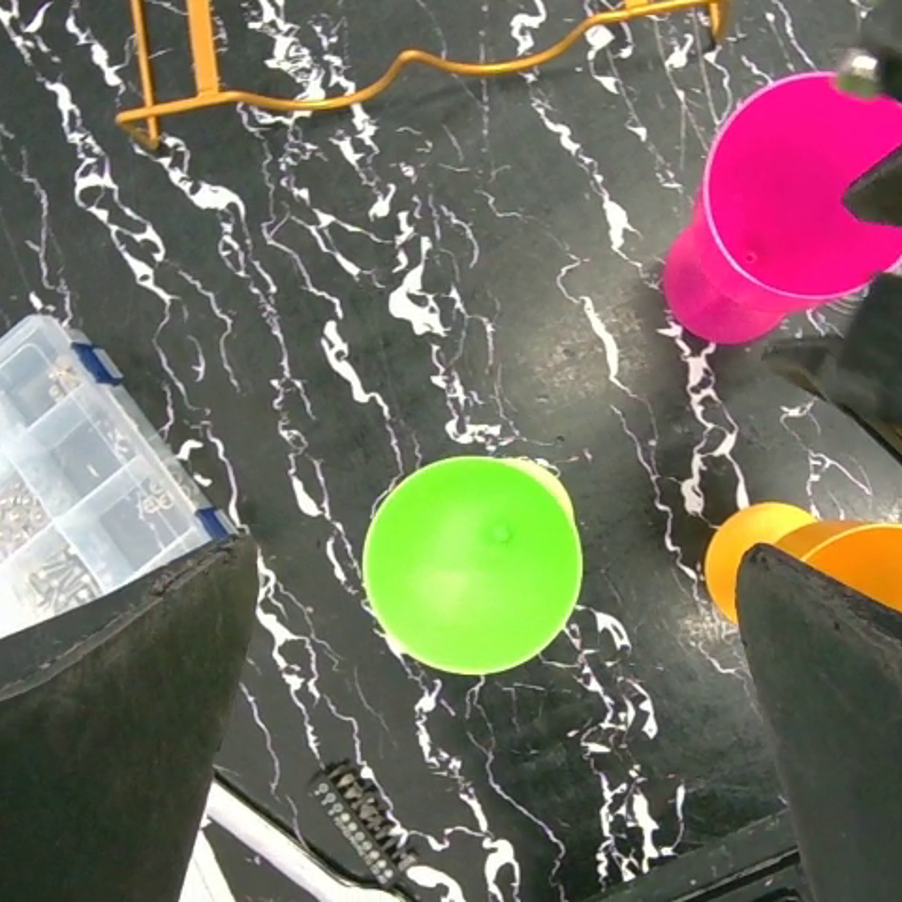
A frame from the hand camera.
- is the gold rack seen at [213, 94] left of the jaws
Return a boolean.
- True
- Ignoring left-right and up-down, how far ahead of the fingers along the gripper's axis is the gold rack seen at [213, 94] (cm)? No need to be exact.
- 34cm.
